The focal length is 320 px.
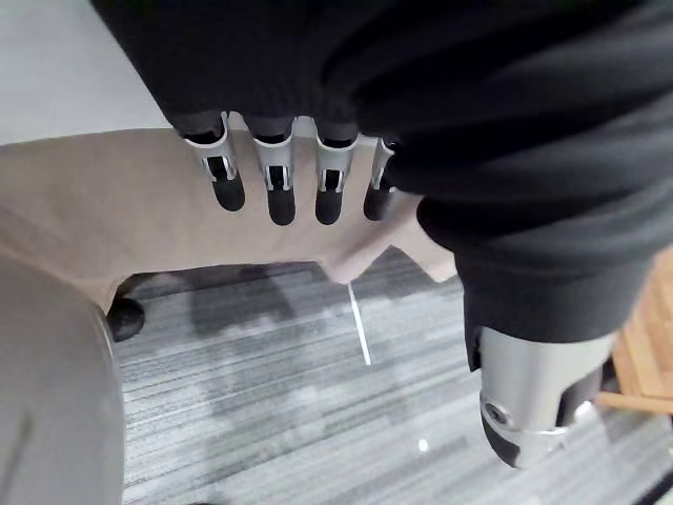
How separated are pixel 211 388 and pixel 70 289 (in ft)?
1.239

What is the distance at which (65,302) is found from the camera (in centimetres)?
20.7

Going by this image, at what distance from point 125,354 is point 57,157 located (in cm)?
46.4

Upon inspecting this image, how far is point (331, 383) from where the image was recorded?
61.6cm

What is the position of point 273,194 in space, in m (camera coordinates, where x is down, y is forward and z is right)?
(-0.034, 0.160, -0.036)

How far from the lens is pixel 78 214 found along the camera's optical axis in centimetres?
16.7

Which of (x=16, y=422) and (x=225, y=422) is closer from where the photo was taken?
(x=16, y=422)

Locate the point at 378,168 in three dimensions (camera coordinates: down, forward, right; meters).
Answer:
(-0.041, 0.140, 0.014)

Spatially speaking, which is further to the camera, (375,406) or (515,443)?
(375,406)

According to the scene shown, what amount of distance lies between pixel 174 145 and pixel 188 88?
0.077 metres

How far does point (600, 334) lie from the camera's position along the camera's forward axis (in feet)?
0.238

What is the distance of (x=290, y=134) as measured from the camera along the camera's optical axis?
13.5 cm

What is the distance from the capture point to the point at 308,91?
71 mm

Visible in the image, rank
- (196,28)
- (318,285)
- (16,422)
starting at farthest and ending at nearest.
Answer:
(318,285)
(16,422)
(196,28)

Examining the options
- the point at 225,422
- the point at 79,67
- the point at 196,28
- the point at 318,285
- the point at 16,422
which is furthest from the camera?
the point at 318,285

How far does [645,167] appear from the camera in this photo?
48mm

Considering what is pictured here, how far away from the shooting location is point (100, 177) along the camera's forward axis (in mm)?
152

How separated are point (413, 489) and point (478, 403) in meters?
0.236

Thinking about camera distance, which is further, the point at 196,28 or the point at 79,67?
the point at 79,67

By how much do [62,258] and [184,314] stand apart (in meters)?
0.381

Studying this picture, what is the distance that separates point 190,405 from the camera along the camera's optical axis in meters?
0.518

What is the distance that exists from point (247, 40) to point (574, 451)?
3.647 ft

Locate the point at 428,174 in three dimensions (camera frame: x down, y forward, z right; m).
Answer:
(-0.018, 0.065, 0.017)
